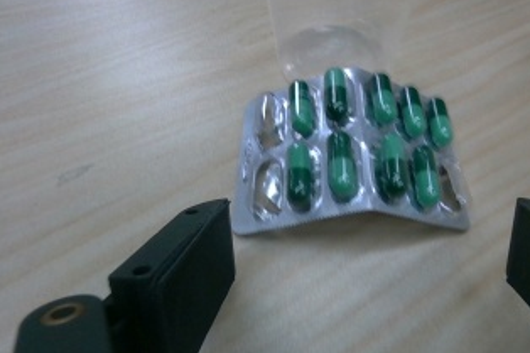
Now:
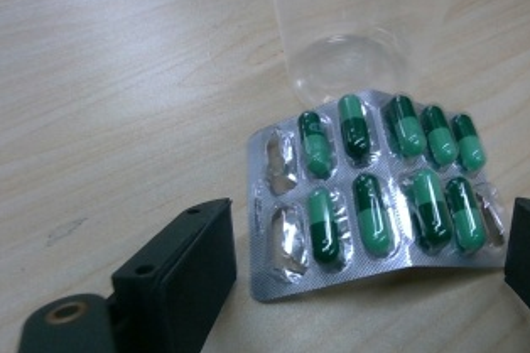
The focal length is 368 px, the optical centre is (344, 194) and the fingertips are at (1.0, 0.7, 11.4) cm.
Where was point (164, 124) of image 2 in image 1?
[165, 90]
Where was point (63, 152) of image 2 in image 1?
[73, 111]
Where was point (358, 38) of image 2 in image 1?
[340, 27]
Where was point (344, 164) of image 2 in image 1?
[324, 126]
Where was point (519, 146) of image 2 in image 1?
[478, 118]
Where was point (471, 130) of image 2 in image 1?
[443, 111]
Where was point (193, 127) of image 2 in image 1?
[191, 93]
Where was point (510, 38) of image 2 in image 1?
[476, 29]
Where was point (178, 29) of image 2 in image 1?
[179, 12]
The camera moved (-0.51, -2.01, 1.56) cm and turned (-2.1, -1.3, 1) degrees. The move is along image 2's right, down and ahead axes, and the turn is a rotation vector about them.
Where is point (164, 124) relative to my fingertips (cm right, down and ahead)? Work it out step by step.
In image 1: (165, 90)
Lens distortion: small
Corrected for the turn = (165, 90) rotated by (2.1, 1.3, -1) degrees = (171, 80)
Disparity in y = 80 − 124 = -44 px
Pixels from centre = 80 − 194 = -114 px
Depth = (focal length × move down − pixels from centre × move ahead) / disparity = (368 × (-2.01) − (-114) × 1.56) / (-44) = (-739.68 − (-177.84)) / (-44) = -561.84 / (-44) = 12.8 cm
Right of the camera = (x − centre x) × depth / focal length = (164 − 344) × 12.8 / 368 = -6.3 cm
Down from the camera = (y − centre y) × depth / focal length = (124 − 194) × 12.8 / 368 = -2.4 cm
From the fingertips = (right, down, depth) − fingertips = (-6.3, -2.4, 12.8) − (1.0, 0.7, 11.4) = (-7.3, -3.1, 1.4) cm
If I closed now, would that point be between the fingertips? no
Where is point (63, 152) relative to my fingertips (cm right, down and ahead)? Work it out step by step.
In image 1: (73, 111)
Lens distortion: small
Corrected for the turn = (73, 111) rotated by (2.1, 1.3, -1) degrees = (82, 103)
Disparity in y = 103 − 152 = -49 px
Pixels from centre = 103 − 194 = -91 px
Depth = (focal length × move down − pixels from centre × move ahead) / disparity = (368 × (-2.01) − (-91) × 1.56) / (-49) = (-739.68 − (-141.96)) / (-49) = -597.72 / (-49) = 12.2 cm
Right of the camera = (x − centre x) × depth / focal length = (63 − 344) × 12.2 / 368 = -9.3 cm
Down from the camera = (y − centre y) × depth / focal length = (152 − 194) × 12.2 / 368 = -1.4 cm
From the fingertips = (right, down, depth) − fingertips = (-9.3, -1.4, 12.2) − (1.0, 0.7, 11.4) = (-10.3, -2.1, 0.8) cm
If I closed now, would that point be between the fingertips? no
